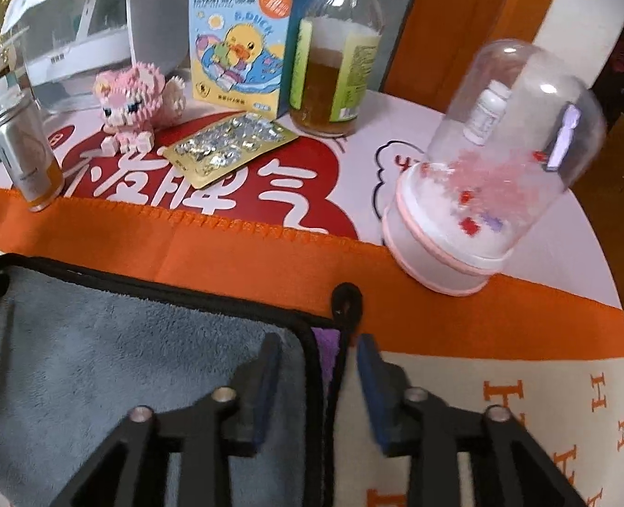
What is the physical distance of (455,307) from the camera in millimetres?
186

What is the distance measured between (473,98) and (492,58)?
0.028 metres

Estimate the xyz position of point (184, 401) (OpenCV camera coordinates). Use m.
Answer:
(-0.066, 0.075, 0.119)

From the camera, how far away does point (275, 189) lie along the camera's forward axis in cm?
22.3

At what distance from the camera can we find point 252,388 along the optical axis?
7.7 cm

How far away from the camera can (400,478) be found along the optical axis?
0.390 feet

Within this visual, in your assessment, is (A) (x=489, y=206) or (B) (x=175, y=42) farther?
(B) (x=175, y=42)

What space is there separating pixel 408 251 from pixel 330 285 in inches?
2.31

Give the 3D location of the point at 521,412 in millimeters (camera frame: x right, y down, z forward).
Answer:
(159, 119, 145)

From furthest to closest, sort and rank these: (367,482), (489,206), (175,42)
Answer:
(175,42), (489,206), (367,482)

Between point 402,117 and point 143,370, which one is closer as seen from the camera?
point 143,370

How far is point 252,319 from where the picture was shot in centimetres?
14.9

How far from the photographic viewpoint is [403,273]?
0.642 ft

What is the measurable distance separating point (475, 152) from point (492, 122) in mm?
21

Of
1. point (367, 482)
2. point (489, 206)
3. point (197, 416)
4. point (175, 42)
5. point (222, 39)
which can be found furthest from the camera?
point (175, 42)

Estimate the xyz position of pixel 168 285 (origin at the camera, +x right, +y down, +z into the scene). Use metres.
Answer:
(-0.088, 0.019, 0.156)

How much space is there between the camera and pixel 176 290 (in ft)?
0.505

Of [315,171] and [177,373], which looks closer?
[177,373]

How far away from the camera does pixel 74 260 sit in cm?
15.8

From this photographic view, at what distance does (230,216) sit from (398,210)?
120 mm

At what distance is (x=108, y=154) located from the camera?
8.64 inches

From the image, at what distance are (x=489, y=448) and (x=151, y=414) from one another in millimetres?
90

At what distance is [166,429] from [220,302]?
96 mm
